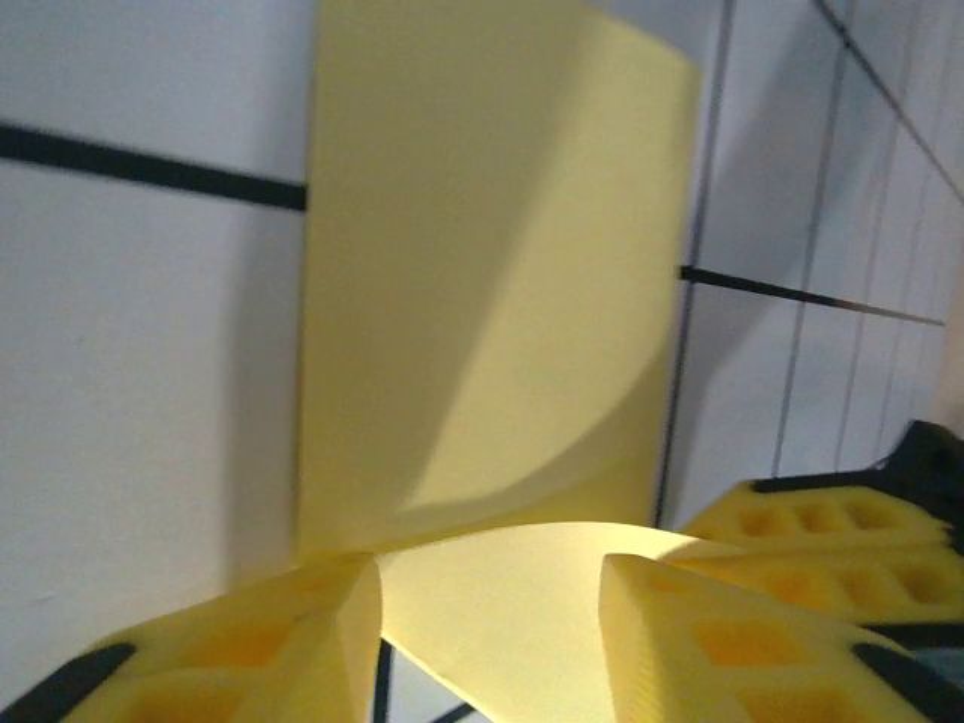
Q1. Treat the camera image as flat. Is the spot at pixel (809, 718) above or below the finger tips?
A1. Below.

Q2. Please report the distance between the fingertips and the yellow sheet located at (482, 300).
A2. 0.050m.

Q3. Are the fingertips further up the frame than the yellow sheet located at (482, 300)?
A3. No.

